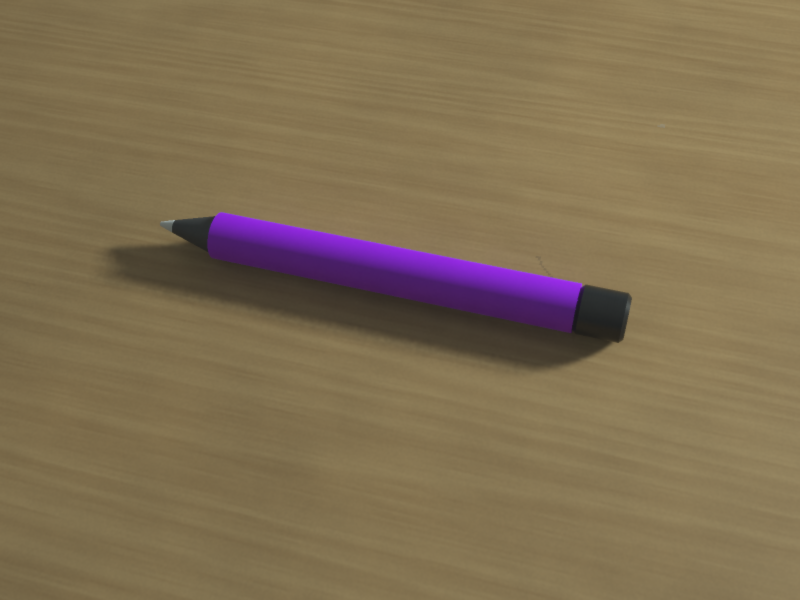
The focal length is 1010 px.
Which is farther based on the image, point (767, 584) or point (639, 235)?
point (639, 235)

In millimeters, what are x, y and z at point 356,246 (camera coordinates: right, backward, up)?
(-11, -257, 14)

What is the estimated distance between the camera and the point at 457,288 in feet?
0.82

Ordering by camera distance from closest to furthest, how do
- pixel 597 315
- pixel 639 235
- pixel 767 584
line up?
pixel 767 584 → pixel 597 315 → pixel 639 235

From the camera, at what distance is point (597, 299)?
243 mm

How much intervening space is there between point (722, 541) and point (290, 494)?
0.314ft

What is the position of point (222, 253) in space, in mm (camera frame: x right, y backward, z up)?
(-46, -265, 12)

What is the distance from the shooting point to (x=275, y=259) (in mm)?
261

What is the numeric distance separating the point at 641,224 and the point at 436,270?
2.39 inches

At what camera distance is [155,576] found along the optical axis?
8.73 inches

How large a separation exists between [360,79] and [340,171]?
0.04 metres

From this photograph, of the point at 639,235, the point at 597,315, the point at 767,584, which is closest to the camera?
the point at 767,584

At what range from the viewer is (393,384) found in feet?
0.81

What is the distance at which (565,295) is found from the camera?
0.24 metres

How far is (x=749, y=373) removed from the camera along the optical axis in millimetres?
243

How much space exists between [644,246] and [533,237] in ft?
0.10

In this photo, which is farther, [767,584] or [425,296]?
[425,296]

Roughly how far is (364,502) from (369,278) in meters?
0.06

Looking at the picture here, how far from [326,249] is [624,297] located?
75 mm

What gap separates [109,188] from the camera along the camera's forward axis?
291 millimetres

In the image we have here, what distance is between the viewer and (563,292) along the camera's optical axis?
245 millimetres

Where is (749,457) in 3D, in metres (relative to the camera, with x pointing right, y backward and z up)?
(0.079, -0.230, -0.036)

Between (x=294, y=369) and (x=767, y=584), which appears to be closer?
(x=767, y=584)
